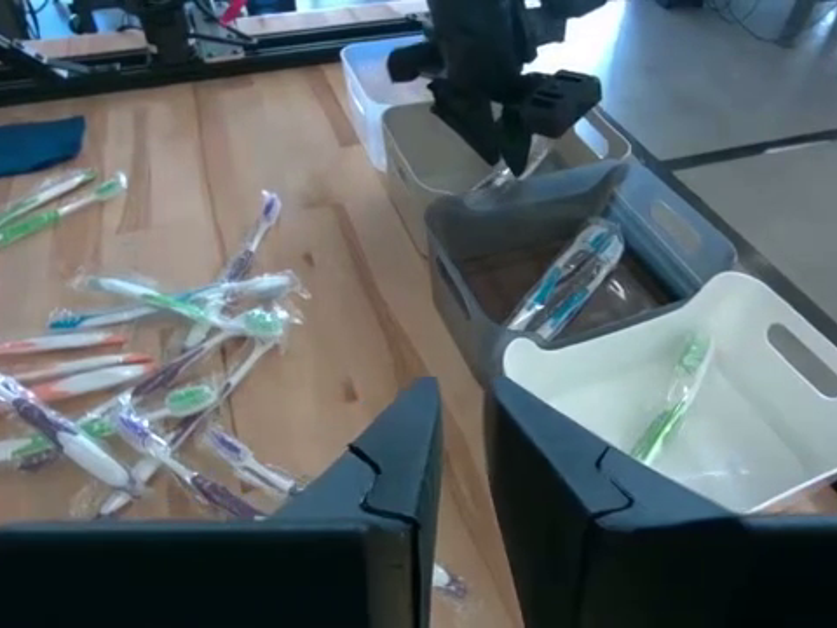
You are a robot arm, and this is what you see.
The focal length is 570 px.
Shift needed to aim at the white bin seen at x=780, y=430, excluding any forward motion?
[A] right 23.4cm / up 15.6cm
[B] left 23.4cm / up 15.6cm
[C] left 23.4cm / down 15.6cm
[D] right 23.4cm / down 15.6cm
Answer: [D] right 23.4cm / down 15.6cm
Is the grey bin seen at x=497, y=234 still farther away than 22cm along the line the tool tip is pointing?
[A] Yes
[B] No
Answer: [A] Yes
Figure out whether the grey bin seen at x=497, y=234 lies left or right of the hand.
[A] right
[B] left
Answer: [A] right
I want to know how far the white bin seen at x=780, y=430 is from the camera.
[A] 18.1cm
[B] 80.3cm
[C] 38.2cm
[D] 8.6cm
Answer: [C] 38.2cm
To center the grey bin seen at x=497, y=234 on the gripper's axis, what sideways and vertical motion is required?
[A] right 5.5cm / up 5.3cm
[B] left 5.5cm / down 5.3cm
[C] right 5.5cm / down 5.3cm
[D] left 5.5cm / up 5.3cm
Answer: [C] right 5.5cm / down 5.3cm
